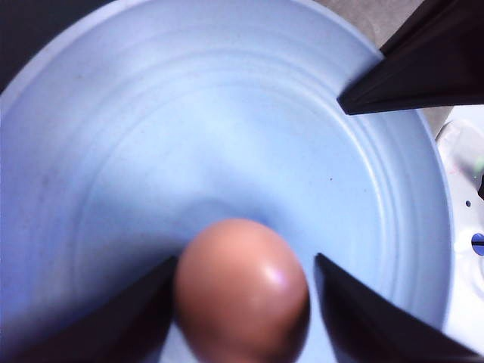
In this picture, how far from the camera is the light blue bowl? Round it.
The light blue bowl sits about 13 cm away.
